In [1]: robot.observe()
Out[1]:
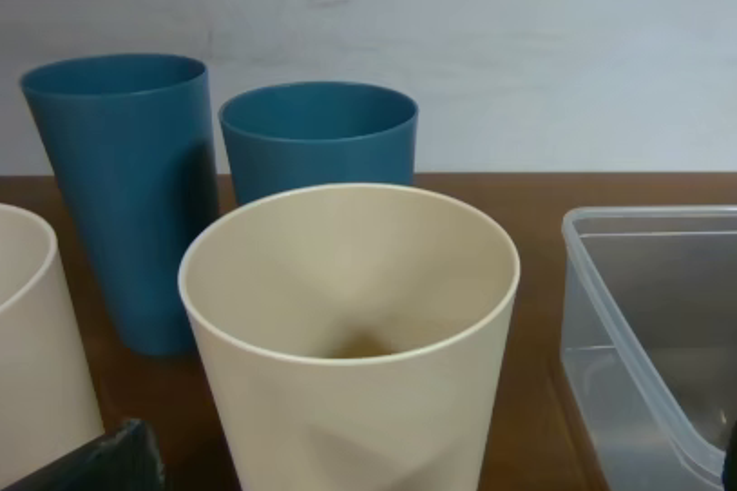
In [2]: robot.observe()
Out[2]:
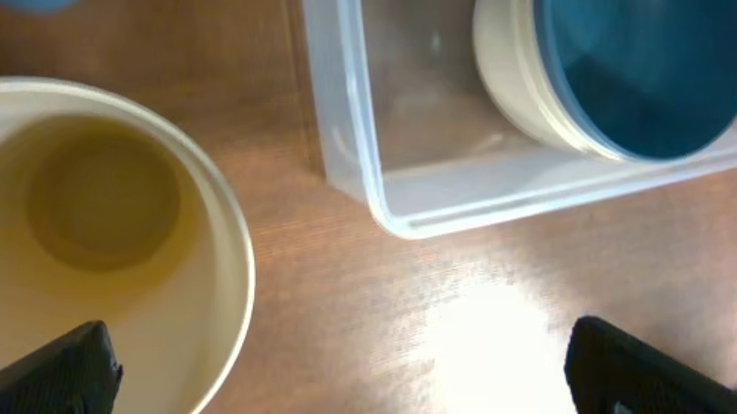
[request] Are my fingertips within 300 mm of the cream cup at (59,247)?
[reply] yes
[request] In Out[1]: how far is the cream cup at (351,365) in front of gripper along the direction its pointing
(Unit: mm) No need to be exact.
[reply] approximately 36 mm
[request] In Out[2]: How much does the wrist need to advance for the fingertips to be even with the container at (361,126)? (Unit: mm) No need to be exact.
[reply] approximately 125 mm
